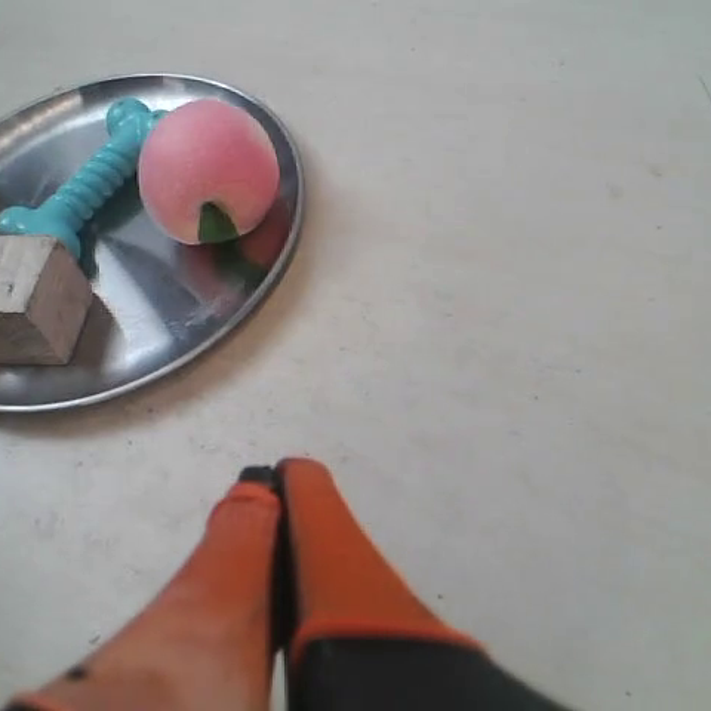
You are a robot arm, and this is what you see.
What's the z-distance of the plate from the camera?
40.6 centimeters or so.
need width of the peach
That'd be about 7.6 centimeters.
